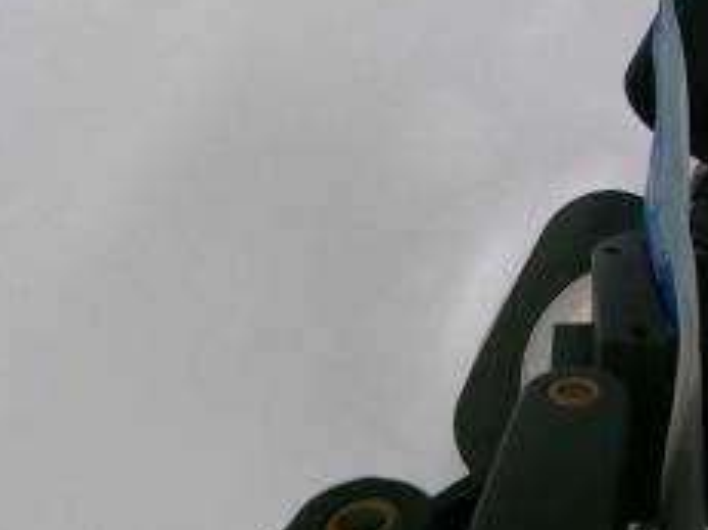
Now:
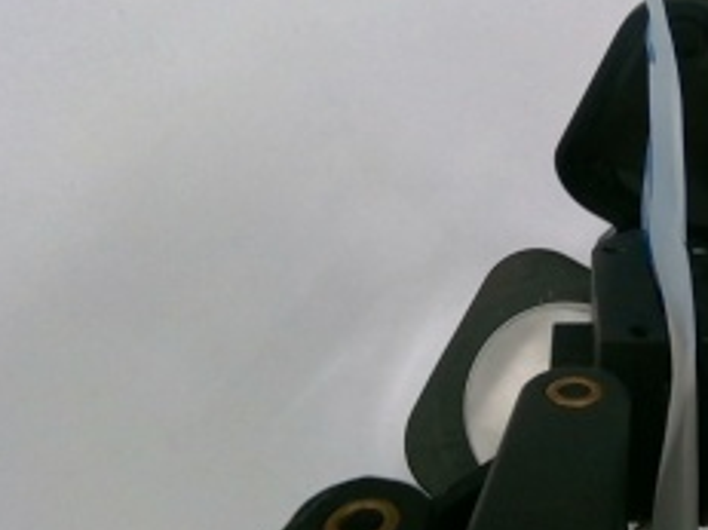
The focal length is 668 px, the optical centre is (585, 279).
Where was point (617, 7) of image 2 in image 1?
out of view
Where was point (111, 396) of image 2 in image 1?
[179, 324]
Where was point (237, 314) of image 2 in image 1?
[290, 232]
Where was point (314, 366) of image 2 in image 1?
[376, 287]
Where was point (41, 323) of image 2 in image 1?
[99, 250]
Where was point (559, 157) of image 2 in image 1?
[632, 78]
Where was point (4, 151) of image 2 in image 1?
[23, 59]
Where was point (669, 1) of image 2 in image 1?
out of view
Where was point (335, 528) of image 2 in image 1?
on the gripper
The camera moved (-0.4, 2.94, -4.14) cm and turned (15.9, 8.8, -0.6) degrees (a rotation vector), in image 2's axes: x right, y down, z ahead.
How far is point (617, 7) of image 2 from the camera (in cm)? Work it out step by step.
Same point in image 1: out of view, so can't triangulate
Depth by eye ≈ 30.6 cm
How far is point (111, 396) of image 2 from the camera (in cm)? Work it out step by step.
Same point in image 1: (179, 324)
Lens distortion: small
With the camera's turn undone = (179, 324) rotated by (-15.9, -8.8, 0.6) degrees = (-13, 531)
Shift in y = 531 - 396 = 135 px
Pixels from centre = 531 - 279 = 252 px
Depth = (focal length · move down - pixels from centre · move ahead) / shift = (668 · 2.94 - 252 · (-4.14)) / 135 = (1963.92 - (-1043.28)) / 135 = 3007.2 / 135 = 22.3 cm
